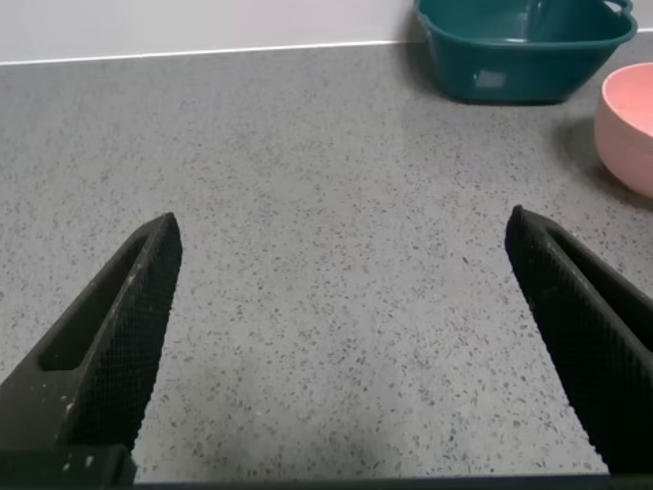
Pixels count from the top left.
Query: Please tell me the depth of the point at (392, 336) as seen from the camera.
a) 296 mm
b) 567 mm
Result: a
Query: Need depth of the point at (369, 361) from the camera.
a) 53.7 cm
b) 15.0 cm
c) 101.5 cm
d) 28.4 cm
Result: d
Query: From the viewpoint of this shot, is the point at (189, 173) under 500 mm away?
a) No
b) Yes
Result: b
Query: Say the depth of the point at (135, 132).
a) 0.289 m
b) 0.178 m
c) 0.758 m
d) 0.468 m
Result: d
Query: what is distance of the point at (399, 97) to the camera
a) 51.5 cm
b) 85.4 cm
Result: a
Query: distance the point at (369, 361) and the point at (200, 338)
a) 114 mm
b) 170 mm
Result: a
